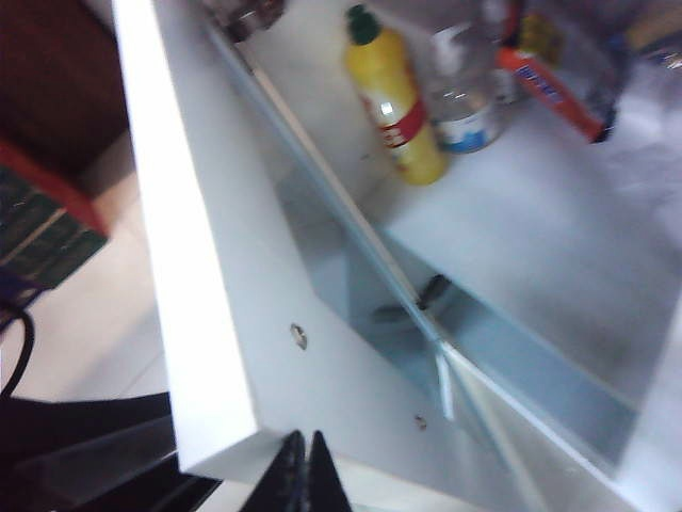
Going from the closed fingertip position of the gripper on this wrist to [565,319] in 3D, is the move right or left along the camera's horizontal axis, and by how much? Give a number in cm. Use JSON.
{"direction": "right", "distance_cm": 21.8}

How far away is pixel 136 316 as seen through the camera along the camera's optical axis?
4.506 feet

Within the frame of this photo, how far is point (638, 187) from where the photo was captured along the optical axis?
1.634ft

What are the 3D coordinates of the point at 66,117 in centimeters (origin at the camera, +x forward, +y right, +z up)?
(169.1, -97.4, 47.4)

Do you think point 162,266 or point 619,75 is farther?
point 619,75

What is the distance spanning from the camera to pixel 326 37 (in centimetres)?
45.6

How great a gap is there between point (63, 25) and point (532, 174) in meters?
1.670

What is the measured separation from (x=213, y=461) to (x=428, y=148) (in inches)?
19.46

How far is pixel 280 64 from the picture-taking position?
44.3 centimetres

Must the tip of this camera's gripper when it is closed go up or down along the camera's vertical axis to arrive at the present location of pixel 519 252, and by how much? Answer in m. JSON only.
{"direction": "up", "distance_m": 0.039}

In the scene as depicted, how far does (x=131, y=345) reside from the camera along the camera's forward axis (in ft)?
4.338

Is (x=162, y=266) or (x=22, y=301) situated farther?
(x=22, y=301)

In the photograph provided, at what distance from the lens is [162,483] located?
137mm

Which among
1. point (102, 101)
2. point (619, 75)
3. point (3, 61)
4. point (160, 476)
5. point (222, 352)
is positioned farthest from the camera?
point (102, 101)

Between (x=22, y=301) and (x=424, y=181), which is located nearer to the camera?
(x=424, y=181)

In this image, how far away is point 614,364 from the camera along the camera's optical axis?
0.432m

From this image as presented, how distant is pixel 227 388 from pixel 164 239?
0.045m

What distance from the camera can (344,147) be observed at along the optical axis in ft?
1.807

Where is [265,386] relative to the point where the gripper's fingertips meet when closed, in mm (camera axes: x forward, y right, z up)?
(1, -7, 11)

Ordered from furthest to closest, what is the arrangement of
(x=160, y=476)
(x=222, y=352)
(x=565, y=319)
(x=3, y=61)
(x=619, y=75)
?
(x=3, y=61) → (x=619, y=75) → (x=565, y=319) → (x=160, y=476) → (x=222, y=352)

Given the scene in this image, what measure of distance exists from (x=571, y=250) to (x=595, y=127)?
13.8cm

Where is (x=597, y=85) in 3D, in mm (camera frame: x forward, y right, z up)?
(510, 262, 177)

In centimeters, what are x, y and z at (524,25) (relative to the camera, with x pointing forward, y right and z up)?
(49.0, 17.9, 23.1)

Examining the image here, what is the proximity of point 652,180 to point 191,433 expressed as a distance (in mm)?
537

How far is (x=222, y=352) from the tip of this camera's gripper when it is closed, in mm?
24

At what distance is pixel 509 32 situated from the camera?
496mm

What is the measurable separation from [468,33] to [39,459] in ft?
1.698
